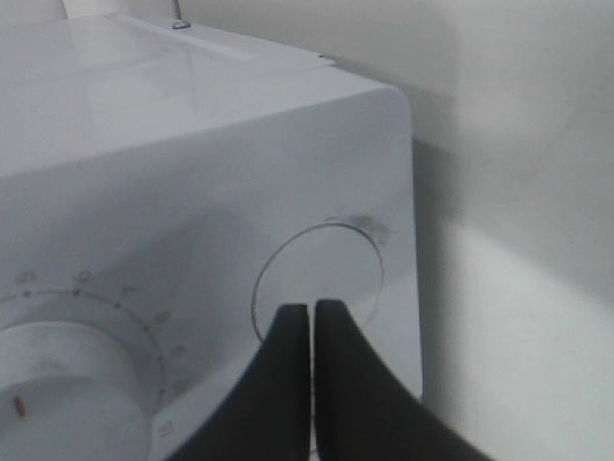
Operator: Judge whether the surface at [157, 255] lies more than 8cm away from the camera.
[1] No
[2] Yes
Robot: 2
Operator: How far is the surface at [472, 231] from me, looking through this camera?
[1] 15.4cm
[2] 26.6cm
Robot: 1
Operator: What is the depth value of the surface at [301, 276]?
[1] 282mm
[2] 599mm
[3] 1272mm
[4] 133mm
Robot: 4
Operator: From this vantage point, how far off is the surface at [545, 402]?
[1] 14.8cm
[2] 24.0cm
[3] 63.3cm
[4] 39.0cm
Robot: 1
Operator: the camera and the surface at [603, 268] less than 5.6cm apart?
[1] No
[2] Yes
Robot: 1
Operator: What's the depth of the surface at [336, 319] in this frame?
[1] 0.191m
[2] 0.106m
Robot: 2
